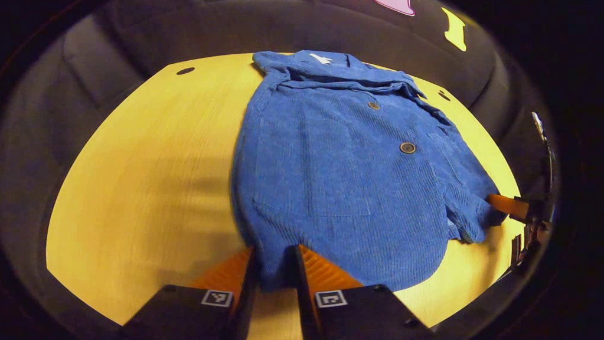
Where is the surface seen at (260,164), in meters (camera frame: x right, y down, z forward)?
(-0.044, -0.007, 0.197)

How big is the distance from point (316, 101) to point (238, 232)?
247 millimetres

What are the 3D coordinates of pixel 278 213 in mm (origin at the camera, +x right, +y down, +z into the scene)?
(-20, 44, 162)

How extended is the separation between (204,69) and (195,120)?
0.284 metres

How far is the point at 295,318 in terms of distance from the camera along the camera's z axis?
0.348 ft

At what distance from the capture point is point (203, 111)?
258 millimetres

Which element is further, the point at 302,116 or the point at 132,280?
the point at 302,116

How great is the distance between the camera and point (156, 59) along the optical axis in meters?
0.427

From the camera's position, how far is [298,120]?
0.254 meters

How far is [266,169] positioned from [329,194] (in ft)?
0.233

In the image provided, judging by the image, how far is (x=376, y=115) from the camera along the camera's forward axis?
26.9 cm

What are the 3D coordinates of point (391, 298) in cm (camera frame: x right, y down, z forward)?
(4.7, 6.9, 6.4)

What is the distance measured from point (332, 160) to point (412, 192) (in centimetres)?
10.6

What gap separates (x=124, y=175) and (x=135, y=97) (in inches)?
12.55

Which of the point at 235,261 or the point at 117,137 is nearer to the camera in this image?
the point at 235,261

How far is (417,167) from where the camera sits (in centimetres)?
21.3

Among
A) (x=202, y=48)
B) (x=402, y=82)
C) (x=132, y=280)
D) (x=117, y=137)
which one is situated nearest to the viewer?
(x=132, y=280)

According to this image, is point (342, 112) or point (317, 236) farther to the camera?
point (342, 112)

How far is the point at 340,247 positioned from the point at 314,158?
111mm

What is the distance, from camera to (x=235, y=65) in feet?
1.334

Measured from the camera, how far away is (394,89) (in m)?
0.330

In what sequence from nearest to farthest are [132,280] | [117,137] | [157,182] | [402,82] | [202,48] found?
[132,280] → [157,182] → [117,137] → [402,82] → [202,48]

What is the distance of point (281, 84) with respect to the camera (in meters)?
0.306
